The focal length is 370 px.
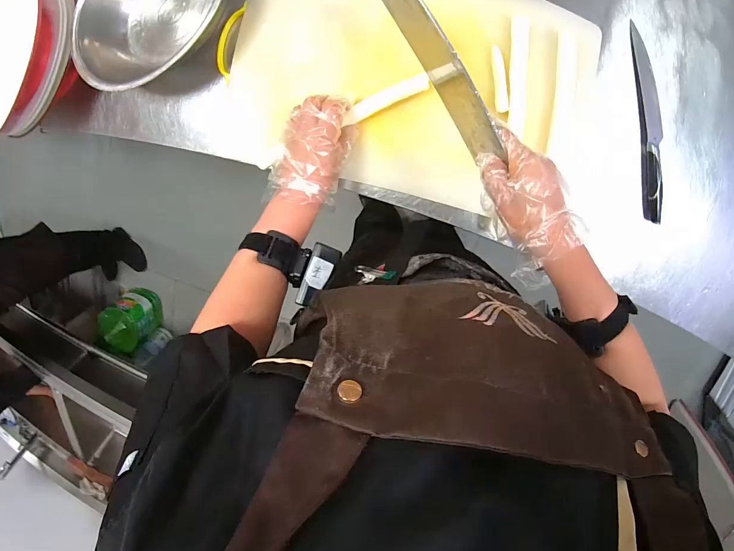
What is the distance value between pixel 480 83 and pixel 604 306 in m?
0.298

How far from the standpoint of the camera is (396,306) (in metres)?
0.241

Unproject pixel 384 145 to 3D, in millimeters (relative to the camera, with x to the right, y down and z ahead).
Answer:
(23, -165, 443)

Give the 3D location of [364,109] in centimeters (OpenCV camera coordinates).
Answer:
(-0.2, -20.4, 41.3)

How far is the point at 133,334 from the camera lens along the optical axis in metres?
1.301

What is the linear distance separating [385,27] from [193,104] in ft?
0.938

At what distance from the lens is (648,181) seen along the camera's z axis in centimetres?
41.5

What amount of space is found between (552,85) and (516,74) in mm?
51

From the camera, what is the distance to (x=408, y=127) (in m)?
0.423

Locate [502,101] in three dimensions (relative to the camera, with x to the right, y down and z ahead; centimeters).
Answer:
(16.9, -21.7, 39.3)

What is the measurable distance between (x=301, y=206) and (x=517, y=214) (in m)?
0.220

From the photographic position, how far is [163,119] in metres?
0.451

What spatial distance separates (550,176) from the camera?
0.276 metres

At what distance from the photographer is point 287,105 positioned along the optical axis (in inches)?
16.87

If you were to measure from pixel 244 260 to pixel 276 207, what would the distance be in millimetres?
70

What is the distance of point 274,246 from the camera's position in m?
0.357

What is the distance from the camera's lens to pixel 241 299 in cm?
32.1

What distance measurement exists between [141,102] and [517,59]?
0.540 metres
